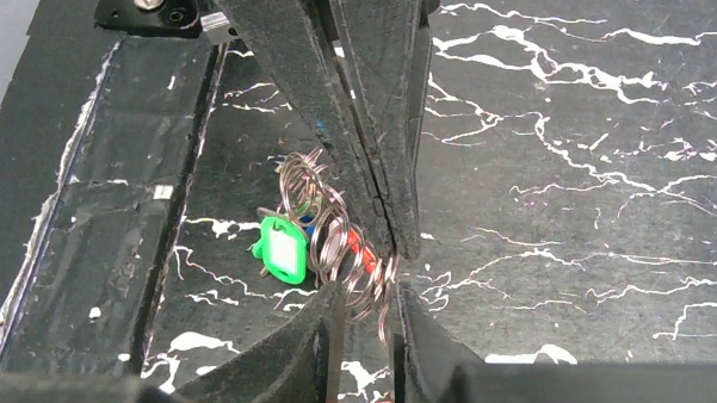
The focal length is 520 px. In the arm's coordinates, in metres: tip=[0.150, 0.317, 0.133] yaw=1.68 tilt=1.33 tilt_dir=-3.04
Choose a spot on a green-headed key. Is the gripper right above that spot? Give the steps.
Green-headed key: pixel (282, 249)
Going straight down, the gripper lands at: (368, 371)
Offset right in the picture ≈ -0.040 m
Offset up in the picture ≈ 0.048 m
Picture right, in the arm's axes = (cos(yaw), sin(yaw)) = (cos(1.68), sin(1.68)) = (-0.109, 0.994)
Picture up, in the arm's axes = (-sin(yaw), cos(yaw)) = (-0.994, -0.109)
Move = offset right × picture right + offset up × picture up = -0.040 × (-0.109, 0.994) + 0.048 × (-0.994, -0.109) = (-0.043, -0.045) m
Goal = tip + move = (0.150, 0.317) + (-0.043, -0.045) = (0.107, 0.272) m
Length of the move = √((-0.043)² + (-0.045)²) = 0.062 m
Lined up (within 0.02 m)? 0.062 ≥ 0.02, so no
